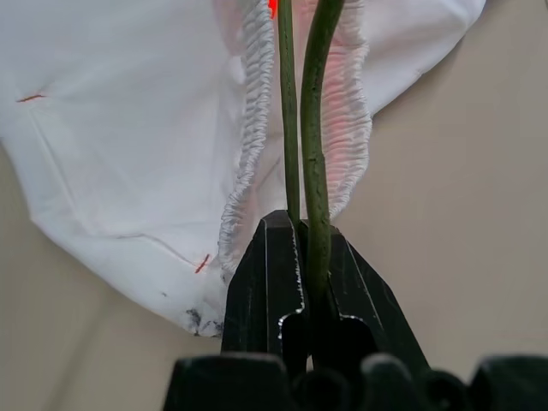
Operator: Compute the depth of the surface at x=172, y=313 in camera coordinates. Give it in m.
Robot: Roughly 0.144 metres
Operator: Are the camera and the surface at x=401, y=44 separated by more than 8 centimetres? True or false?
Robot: True
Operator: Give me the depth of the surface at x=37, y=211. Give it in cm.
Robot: Roughly 16.0 centimetres
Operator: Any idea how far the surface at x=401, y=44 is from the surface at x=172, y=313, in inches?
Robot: Roughly 7.5 inches
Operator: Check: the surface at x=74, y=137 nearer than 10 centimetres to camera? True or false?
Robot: False
